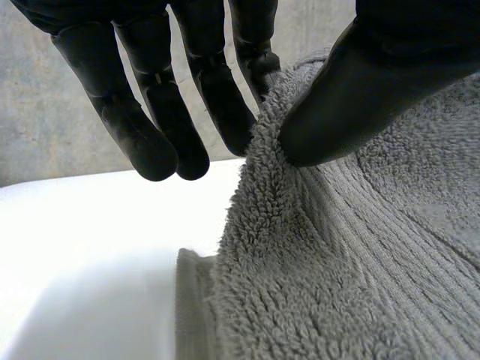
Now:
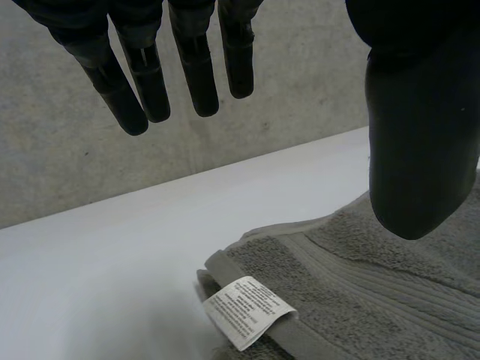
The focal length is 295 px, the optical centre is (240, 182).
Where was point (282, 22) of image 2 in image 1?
out of view
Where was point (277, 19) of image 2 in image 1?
out of view
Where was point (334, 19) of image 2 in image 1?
out of view
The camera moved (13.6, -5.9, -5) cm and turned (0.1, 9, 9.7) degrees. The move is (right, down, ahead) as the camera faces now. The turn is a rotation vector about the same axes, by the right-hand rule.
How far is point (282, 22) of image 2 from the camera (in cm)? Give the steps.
Same point in image 1: out of view, so can't triangulate
Estimated depth ~ 72.6 cm
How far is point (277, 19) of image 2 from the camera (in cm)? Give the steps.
Same point in image 1: out of view, so can't triangulate
Estimated depth ~ 71.7 cm
